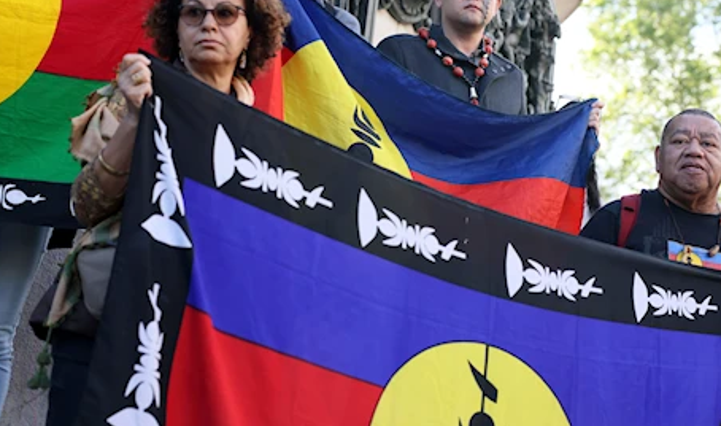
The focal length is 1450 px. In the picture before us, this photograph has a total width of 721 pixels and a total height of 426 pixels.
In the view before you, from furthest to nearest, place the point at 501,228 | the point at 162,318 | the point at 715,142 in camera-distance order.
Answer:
the point at 715,142
the point at 501,228
the point at 162,318

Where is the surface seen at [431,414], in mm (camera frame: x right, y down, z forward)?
(193, 548, 3962)

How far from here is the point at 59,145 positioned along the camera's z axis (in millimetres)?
4932

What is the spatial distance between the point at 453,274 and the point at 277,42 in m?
0.83

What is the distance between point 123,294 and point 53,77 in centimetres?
188

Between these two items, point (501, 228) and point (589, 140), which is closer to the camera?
point (501, 228)

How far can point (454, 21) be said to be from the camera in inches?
227

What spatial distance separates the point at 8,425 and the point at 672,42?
2256cm

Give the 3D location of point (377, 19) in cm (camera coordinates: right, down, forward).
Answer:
(9, -103, 776)

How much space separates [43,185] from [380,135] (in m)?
1.22

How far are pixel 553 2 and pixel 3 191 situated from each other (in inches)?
261

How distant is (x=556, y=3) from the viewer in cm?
1189

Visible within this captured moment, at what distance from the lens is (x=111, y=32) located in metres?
5.07

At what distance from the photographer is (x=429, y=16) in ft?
27.9

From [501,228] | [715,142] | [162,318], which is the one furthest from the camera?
[715,142]

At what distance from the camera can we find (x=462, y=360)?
408 centimetres

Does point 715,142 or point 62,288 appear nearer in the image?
point 62,288

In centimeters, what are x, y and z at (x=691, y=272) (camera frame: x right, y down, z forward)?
(110, 20, 483)

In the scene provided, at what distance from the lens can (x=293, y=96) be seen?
5.03 meters

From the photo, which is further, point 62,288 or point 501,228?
point 501,228

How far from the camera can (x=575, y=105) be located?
5.71 meters

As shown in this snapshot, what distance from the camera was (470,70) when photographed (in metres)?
5.81

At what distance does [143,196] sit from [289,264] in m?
0.48
